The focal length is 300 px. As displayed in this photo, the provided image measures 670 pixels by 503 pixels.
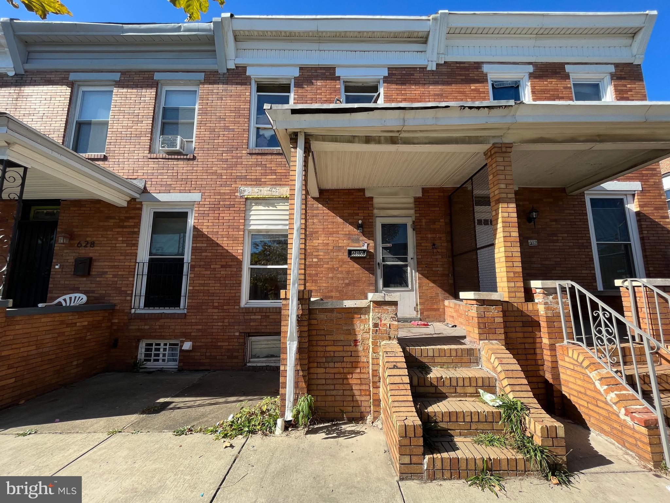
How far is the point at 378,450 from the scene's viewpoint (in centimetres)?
315

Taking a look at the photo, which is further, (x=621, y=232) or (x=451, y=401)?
(x=621, y=232)

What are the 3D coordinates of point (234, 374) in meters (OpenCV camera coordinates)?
(-1.92, 2.33, 5.73)

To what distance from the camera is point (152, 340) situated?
20.1ft

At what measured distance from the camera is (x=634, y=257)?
6.62 m

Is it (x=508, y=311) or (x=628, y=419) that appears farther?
(x=508, y=311)

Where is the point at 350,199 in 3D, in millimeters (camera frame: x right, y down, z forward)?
(344, -1130, 6523)

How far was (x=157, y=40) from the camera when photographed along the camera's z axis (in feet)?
23.1

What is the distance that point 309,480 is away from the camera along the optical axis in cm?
270

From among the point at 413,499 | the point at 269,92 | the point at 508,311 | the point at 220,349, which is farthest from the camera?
the point at 269,92

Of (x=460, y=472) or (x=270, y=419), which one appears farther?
(x=270, y=419)

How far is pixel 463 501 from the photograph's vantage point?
7.97 feet

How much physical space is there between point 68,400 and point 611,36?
42.6ft

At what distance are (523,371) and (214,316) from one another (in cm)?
546

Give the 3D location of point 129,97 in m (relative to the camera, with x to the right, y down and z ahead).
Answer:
(-4.83, -3.61, 7.08)

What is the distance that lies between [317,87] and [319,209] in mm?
2973

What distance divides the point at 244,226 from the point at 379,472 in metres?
5.16

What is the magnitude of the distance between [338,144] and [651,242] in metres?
7.34

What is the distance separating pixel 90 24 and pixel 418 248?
9005 mm

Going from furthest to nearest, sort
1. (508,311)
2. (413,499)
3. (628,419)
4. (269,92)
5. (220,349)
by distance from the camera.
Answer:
(269,92) → (220,349) → (508,311) → (628,419) → (413,499)

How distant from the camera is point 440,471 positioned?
270 cm

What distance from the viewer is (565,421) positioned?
12.1ft

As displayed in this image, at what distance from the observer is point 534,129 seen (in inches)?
169
